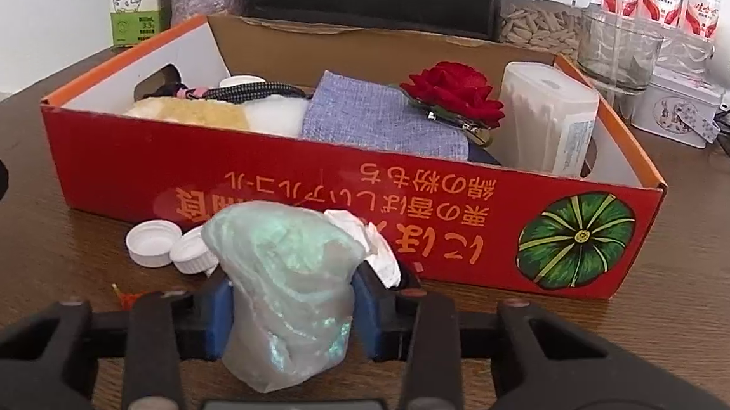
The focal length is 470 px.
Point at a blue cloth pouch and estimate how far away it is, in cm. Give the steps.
Position in the image: (376, 114)
Edge pixels: (308, 103), (469, 140)
Size in the image = sqrt((469 - 308)**2 + (140 - 103)**2) = 165 px
Physical size ~ 9.8 cm
Distance = focal length * physical size / size in the image = 470 * 9.8 / 165 = 27.9 cm
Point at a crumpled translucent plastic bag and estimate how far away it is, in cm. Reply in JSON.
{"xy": [287, 292], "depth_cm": 12.5}
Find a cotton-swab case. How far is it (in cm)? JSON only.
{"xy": [548, 114], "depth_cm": 23.7}
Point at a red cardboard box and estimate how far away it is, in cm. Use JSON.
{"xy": [294, 175], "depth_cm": 21.2}
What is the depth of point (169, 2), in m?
0.598
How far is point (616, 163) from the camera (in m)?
0.220
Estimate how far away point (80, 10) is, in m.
0.728
